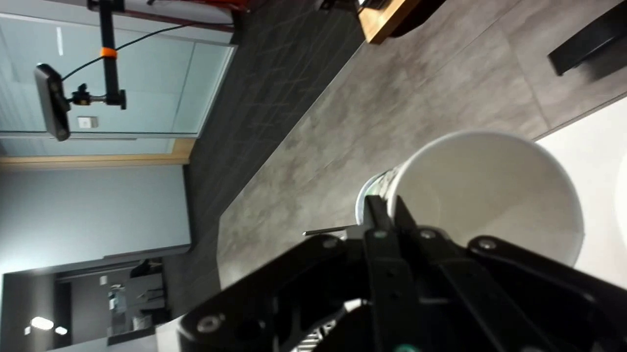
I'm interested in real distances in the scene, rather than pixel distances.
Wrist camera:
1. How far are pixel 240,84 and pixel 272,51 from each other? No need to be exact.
My estimate is 0.7 meters.
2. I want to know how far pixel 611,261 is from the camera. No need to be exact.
About 0.3 meters.
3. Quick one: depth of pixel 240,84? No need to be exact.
Roughly 3.5 meters.
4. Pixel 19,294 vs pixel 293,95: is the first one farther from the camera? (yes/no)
Yes
